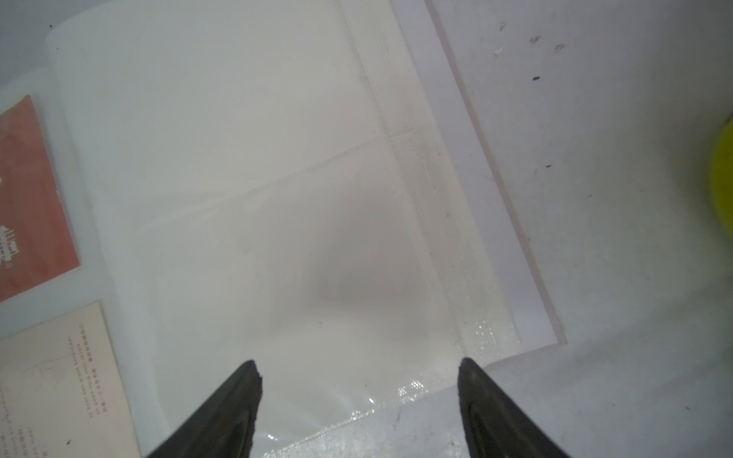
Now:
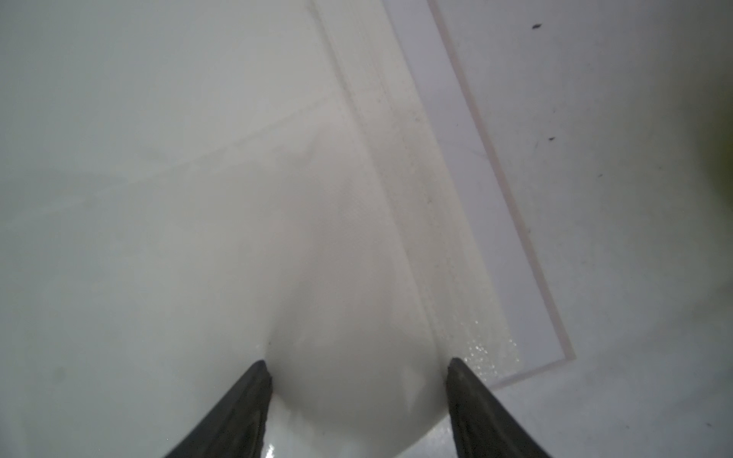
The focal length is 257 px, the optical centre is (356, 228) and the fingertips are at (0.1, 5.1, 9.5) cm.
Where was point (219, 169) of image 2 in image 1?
[288, 191]
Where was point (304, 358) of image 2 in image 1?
[346, 334]
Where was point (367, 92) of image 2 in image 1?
[401, 134]
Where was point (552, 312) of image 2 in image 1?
[547, 305]
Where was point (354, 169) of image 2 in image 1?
[391, 192]
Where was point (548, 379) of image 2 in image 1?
[543, 360]
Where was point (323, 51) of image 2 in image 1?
[370, 106]
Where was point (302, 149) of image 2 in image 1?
[351, 177]
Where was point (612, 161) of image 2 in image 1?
[599, 184]
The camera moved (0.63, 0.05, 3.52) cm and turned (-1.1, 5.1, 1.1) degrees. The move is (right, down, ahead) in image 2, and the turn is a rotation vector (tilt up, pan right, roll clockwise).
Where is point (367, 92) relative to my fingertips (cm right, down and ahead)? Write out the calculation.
Match in image 1: (401, 134)
Lens distortion: small
Corrected for the turn = (401, 134) rotated by (1.1, -5.1, -1.1) degrees = (376, 129)
Disparity in y = 129 − 92 = 37 px
Pixels from centre = 129 − 228 = -99 px
Depth = (focal length × move down − pixels from centre × move ahead) / disparity = (257 × 0.05 − (-99) × 3.52) / 37 = (12.85 − (-348.48)) / 37 = 361.33 / 37 = 9.8 cm
Right of the camera ≈ 0.4 cm
Down from the camera ≈ -4.8 cm
From the fingertips = (right, down, depth) − fingertips = (0.4, -4.8, 9.8) − (0.1, 5.1, 9.5) = (0.3, -9.9, 0.3) cm
Is that point where the fingertips would close? no
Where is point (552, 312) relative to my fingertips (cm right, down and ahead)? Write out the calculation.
Match in image 1: (547, 305)
Lens distortion: small
Corrected for the turn = (547, 305) rotated by (1.1, -5.1, -1.1) degrees = (514, 292)
Disparity in x = 514 − 552 = -38 px
Pixels from centre = 514 − 356 = 158 px
Depth = (focal length × move right − pixels from centre × move ahead) / disparity = (257 × 0.63 − 158 × 3.52) / (-38) = (161.91 − 556.16) / (-38) = -394.25 / (-38) = 10.4 cm
Right of the camera ≈ 8.0 cm
Down from the camera ≈ 3.2 cm
From the fingertips = (right, down, depth) − fingertips = (8.0, 3.2, 10.4) − (0.1, 5.1, 9.5) = (7.9, -1.9, 0.9) cm
Is that point where the fingertips would close? no
